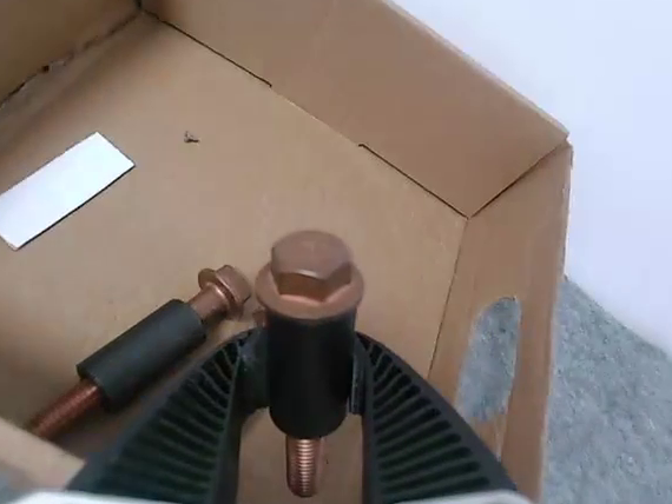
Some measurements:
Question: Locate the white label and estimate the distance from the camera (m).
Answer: 54,189, 0.176 m

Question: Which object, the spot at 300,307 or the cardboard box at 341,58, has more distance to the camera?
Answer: cardboard box at 341,58

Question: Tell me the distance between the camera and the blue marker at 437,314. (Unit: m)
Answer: Blue marker not visible

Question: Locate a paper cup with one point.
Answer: No paper cup in view

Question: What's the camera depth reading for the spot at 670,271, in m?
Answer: 0.267

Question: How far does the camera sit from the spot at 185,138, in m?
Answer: 0.209

